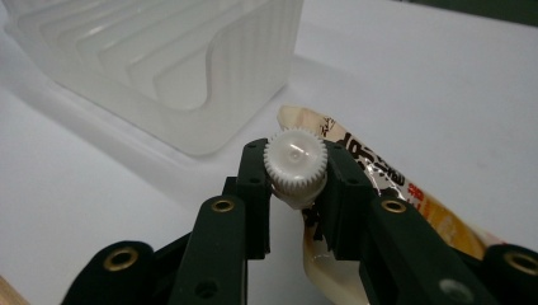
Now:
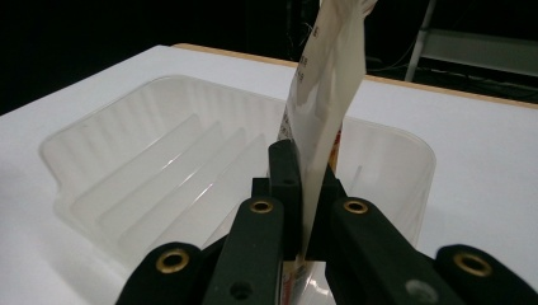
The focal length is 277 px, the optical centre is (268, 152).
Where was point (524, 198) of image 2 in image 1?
[418, 68]
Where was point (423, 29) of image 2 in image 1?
out of view
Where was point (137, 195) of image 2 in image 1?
[80, 25]
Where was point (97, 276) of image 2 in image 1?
[49, 97]
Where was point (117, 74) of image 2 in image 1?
out of view
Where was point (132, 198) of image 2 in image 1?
[75, 27]
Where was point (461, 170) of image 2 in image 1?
[376, 49]
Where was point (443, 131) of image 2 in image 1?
[374, 24]
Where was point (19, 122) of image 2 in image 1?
out of view
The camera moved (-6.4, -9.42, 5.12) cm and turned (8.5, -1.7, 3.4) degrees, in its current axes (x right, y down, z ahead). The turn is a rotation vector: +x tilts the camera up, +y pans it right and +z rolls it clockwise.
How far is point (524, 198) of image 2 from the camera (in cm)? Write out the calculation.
Same point in image 1: (418, 68)
Lens distortion: small
Corrected for the turn = (418, 68) rotated by (-8.5, 1.7, -3.4) degrees = (419, 102)
Parallax in x = 419 - 524 = -105 px
Pixels from centre = 419 - 268 = 151 px
Depth = (focal length · move right - pixels from centre · move ahead) / parallax = (277 · (-6.4) - 151 · 5.12) / (-105) = (-1772.8 - 773.12) / (-105) = -2545.92 / (-105) = 24.2 cm
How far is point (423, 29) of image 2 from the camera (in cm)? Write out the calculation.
Same point in image 1: out of view, so can't triangulate
Depth ≈ 137.3 cm
